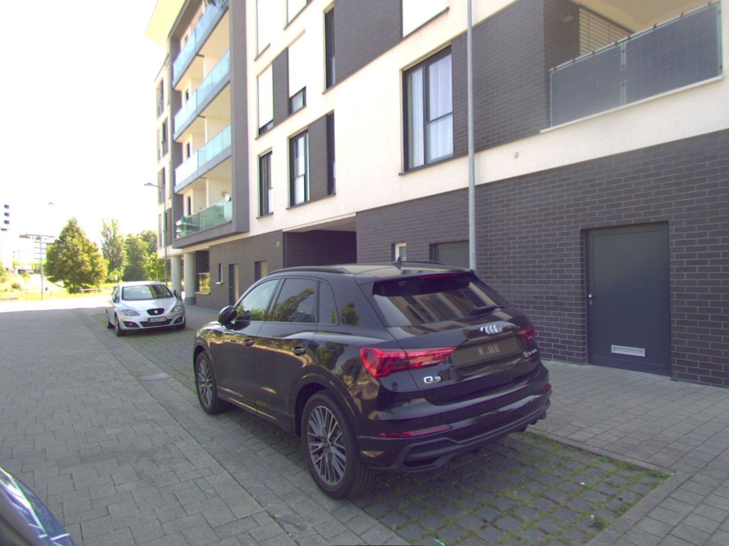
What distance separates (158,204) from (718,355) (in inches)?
1300

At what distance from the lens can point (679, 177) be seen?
557 cm

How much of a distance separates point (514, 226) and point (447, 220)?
1599mm

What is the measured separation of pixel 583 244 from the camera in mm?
6639

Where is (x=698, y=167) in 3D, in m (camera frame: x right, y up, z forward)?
(4.07, 1.25, 5.36)

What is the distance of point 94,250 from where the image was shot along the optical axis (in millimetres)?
49525

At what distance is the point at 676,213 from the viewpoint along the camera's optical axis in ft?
18.4

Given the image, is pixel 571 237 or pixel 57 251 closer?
pixel 571 237

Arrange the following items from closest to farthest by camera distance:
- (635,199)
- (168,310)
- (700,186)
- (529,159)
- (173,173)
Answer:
1. (700,186)
2. (635,199)
3. (529,159)
4. (168,310)
5. (173,173)

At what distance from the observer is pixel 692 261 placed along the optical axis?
17.9ft

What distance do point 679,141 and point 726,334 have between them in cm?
235

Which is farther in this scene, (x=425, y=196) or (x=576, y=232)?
(x=425, y=196)

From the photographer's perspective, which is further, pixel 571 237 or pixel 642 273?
pixel 571 237

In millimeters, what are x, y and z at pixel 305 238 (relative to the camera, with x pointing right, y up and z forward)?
(-2022, 1159, 15695)

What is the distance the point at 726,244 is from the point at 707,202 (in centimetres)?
53

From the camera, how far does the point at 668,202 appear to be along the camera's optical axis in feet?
18.5

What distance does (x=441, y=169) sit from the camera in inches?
354

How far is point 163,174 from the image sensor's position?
3077cm

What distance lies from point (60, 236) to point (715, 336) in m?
55.3

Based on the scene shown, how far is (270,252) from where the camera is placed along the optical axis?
1608cm

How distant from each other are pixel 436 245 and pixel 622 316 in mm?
3902

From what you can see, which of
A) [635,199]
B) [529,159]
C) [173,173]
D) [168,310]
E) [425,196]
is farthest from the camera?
[173,173]

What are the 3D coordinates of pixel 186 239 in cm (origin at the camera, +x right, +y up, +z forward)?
(-906, 169, 2354)
